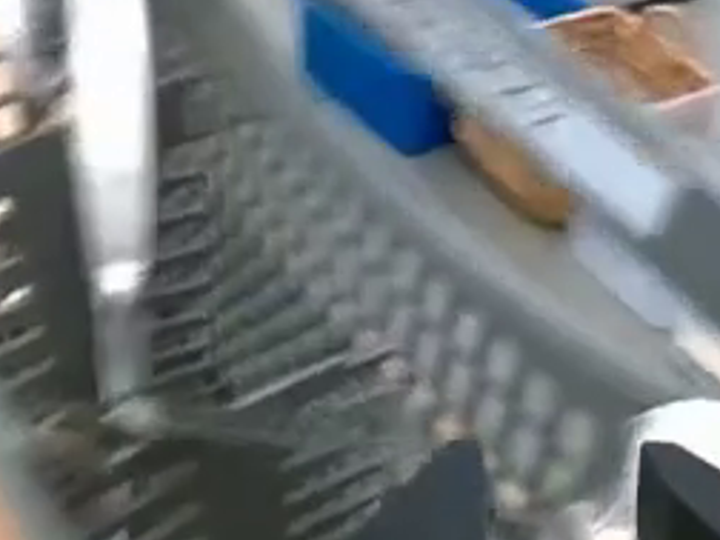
Operator: Measured from the camera, is the spot at pixel (635, 172) farther than the spot at pixel (67, 210)?
(1) No
(2) Yes
Robot: (1) No
Operator: camera to the spot at pixel (421, 130) distance pls
(1) 347.4 cm
(2) 640.8 cm
(3) 102.1 cm
(4) 188.3 cm
Robot: (4) 188.3 cm
Operator: Could you check if the spot at pixel (270, 167) is closer to the camera than 40 cm?
(1) No
(2) Yes
Robot: (2) Yes
Operator: Let me know whether the spot at pixel (90, 238) is farther from the camera than 50 cm.
(1) Yes
(2) No
Robot: (2) No
Operator: Which is nearer to us in this shot, the spot at pixel (55, 81) or the spot at pixel (318, 38)?
(1) the spot at pixel (55, 81)
(2) the spot at pixel (318, 38)
Robot: (1) the spot at pixel (55, 81)
